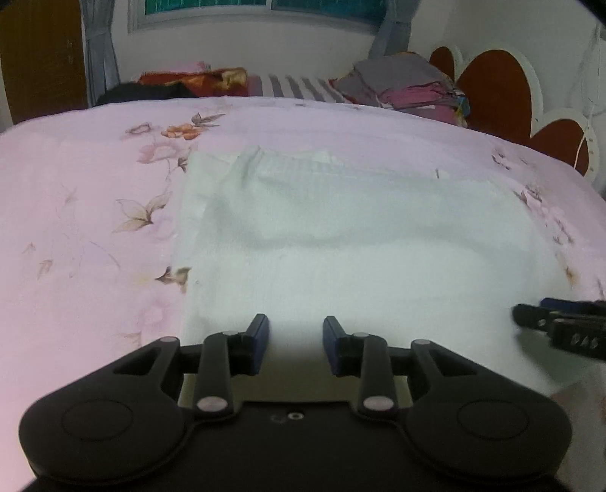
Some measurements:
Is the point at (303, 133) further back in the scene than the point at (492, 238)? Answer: yes
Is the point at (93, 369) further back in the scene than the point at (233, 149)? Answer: no
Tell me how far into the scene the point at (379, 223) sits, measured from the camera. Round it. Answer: about 0.24 meters
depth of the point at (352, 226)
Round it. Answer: about 0.23 meters
